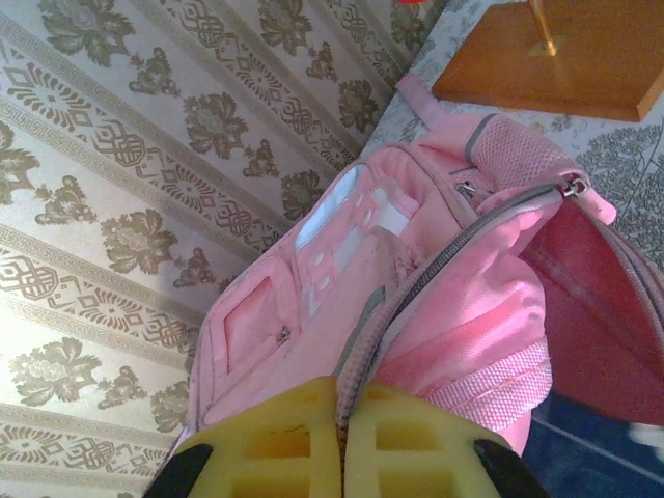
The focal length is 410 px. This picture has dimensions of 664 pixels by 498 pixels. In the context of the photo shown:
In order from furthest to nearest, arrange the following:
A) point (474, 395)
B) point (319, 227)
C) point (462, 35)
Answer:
1. point (462, 35)
2. point (319, 227)
3. point (474, 395)

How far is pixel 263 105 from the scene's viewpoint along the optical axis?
1.459 feet

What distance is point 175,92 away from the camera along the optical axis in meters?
0.387

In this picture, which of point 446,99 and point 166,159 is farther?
point 446,99

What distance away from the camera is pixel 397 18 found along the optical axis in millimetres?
537

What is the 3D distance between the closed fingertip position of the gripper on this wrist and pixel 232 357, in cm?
29.5

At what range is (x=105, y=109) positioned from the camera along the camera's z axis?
13.94 inches

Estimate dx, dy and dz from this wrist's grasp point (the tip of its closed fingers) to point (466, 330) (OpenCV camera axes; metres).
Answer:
(0.040, -0.009, 0.034)

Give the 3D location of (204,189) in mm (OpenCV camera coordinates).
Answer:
(-138, -63, 425)

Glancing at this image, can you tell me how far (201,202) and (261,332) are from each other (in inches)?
6.36

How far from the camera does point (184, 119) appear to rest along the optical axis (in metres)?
0.397

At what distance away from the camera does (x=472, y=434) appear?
0.215 feet

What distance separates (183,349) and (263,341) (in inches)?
6.00

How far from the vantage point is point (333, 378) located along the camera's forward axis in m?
0.087

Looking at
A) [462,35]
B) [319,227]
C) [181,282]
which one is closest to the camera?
[319,227]

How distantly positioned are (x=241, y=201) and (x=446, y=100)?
0.844 ft

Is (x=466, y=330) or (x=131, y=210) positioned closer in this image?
(x=466, y=330)

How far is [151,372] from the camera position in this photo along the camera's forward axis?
0.431 m

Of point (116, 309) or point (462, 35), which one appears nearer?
point (116, 309)

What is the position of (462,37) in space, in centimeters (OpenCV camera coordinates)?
(15.5, -25.9, 49.1)

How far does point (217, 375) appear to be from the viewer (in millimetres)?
365

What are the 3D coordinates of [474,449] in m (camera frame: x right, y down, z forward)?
(0.021, 0.031, 0.061)

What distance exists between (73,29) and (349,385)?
38.9cm

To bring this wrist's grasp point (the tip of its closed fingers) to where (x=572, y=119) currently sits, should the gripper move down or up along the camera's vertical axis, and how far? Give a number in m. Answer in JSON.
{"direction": "up", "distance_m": 0.145}

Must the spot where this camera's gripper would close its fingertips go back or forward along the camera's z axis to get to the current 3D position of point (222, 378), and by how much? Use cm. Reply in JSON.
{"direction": "forward", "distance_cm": 26.3}

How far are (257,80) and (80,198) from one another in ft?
0.700

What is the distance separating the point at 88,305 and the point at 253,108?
0.259 m
